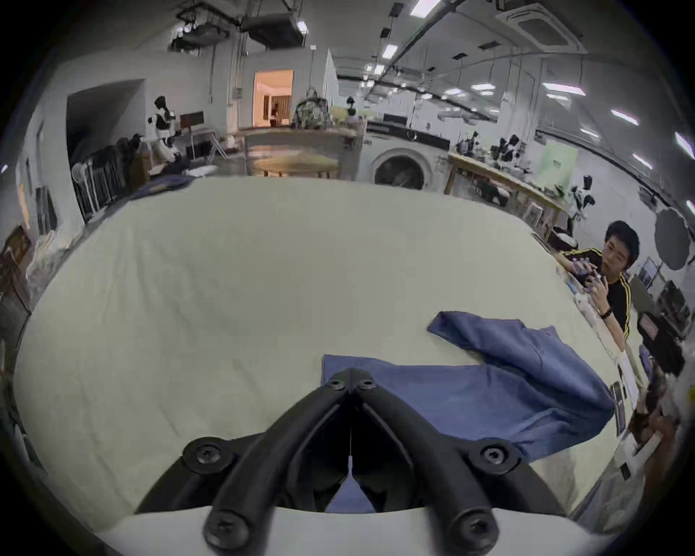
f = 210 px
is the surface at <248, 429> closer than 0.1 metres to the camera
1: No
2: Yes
1
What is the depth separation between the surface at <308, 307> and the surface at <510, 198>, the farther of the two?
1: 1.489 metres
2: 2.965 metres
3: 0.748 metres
2
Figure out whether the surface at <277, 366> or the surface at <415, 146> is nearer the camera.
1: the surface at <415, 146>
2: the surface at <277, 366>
2
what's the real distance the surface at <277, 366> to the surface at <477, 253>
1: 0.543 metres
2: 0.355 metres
1
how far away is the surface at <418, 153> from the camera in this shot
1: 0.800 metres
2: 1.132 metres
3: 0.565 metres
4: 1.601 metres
2
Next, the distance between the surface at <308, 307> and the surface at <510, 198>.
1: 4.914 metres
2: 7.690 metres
1
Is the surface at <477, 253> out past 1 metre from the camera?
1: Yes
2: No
2
